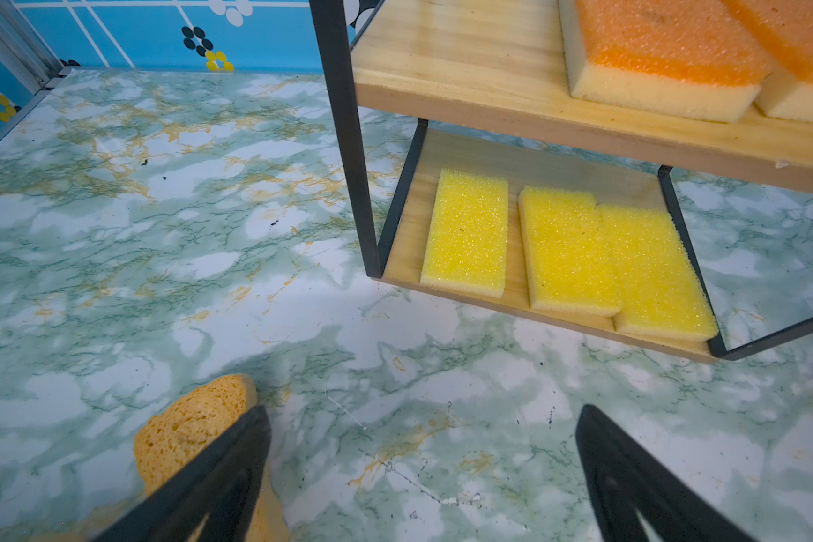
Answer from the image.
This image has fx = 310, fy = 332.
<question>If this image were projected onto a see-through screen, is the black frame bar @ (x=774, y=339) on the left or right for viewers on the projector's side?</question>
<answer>Right</answer>
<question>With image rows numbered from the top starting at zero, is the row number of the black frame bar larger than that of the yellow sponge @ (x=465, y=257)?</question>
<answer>Yes</answer>
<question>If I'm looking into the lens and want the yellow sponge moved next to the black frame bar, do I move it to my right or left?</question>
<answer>Left</answer>
